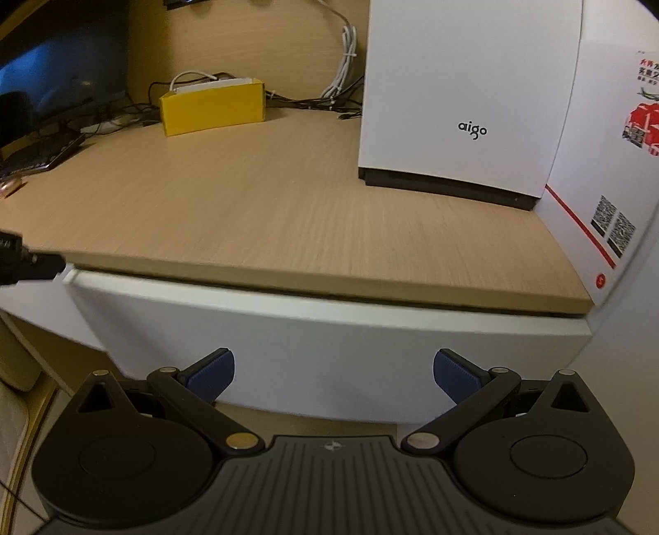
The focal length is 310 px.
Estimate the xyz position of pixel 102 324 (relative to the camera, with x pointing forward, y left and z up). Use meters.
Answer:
(0.229, 0.225, -0.043)

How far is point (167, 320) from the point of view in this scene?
211 mm

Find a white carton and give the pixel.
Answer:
(610, 173)

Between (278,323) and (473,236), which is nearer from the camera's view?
(278,323)

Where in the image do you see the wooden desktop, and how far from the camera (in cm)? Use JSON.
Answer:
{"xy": [288, 214], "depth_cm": 24.7}

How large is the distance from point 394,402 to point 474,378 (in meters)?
0.18

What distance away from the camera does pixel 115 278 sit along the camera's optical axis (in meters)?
0.21

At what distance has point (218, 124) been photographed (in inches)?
18.48

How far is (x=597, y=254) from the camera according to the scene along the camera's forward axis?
0.18m

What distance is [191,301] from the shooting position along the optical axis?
0.649 feet

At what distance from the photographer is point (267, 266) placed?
197 millimetres

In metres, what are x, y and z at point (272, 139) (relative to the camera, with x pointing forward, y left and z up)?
(0.411, 0.095, 0.207)

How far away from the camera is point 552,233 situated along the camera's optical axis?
0.25 m

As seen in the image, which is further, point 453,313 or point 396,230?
point 396,230

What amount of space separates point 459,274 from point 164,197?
279 millimetres

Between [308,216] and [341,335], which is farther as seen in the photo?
[308,216]

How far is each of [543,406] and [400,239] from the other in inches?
7.05

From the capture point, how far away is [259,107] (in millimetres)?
476

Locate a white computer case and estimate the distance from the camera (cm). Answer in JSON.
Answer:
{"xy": [470, 95], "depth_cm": 22.1}

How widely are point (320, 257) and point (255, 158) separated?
0.705ft
